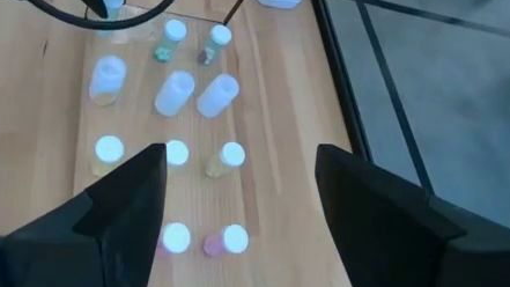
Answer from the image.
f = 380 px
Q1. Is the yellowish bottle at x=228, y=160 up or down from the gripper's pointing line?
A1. Down

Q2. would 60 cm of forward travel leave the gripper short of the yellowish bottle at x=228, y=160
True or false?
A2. False

